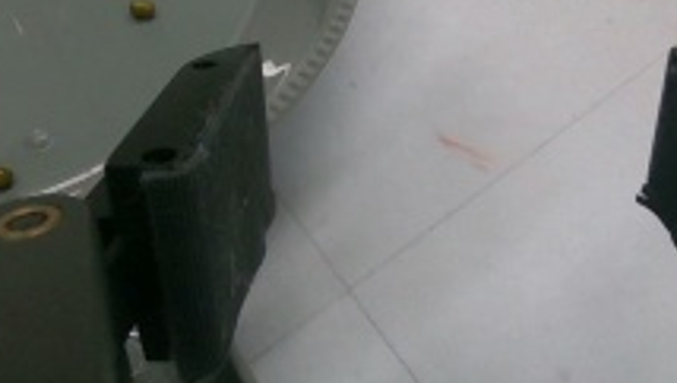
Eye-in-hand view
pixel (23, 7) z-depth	154 millimetres
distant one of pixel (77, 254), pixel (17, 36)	pixel (17, 36)
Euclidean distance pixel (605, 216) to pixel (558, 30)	51 millimetres
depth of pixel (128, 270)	79 millimetres
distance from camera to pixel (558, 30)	170 millimetres
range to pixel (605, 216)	152 millimetres
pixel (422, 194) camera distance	149 millimetres
